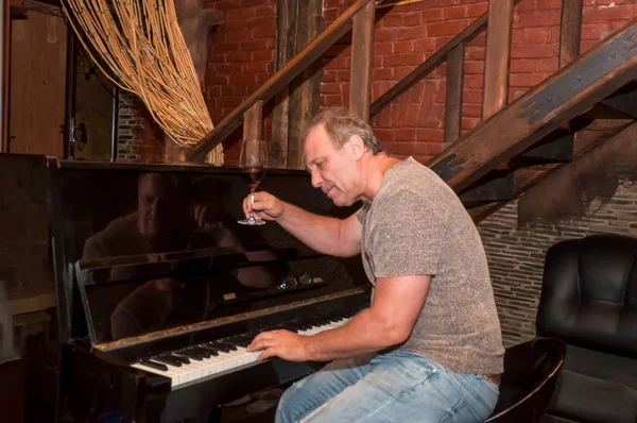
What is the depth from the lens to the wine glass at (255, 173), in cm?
198.7
